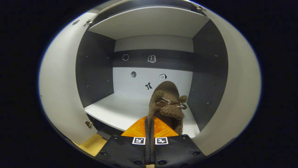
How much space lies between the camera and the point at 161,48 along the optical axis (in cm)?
35.5

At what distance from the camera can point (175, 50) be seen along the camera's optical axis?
33.9cm

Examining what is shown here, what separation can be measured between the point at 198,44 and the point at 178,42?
0.391ft

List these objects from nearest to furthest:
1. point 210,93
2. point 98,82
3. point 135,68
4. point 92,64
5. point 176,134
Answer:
point 176,134 < point 210,93 < point 92,64 < point 98,82 < point 135,68

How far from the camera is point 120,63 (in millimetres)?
427

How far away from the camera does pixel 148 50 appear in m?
0.373

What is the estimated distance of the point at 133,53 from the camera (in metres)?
0.397

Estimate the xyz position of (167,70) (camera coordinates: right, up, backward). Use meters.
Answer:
(0.099, 0.096, -0.379)

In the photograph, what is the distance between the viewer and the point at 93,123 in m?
0.263

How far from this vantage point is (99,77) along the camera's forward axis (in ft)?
1.115

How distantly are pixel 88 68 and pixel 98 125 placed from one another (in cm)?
35.8

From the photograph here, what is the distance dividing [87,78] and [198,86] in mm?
505

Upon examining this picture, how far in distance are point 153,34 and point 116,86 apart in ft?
1.457

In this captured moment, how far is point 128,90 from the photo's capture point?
0.464m

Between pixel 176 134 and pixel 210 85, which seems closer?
pixel 176 134

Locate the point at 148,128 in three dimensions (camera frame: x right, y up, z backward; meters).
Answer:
(0.000, -0.074, -0.099)

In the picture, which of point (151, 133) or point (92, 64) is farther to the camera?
point (92, 64)

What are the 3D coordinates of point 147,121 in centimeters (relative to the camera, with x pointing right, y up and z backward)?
(-0.3, -7.2, -12.1)

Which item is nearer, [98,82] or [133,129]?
[133,129]

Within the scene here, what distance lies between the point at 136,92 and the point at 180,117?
361 mm

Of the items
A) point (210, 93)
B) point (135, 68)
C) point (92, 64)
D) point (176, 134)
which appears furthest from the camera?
point (135, 68)

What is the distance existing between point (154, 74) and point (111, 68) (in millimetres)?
286

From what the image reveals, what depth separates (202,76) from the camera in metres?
0.236
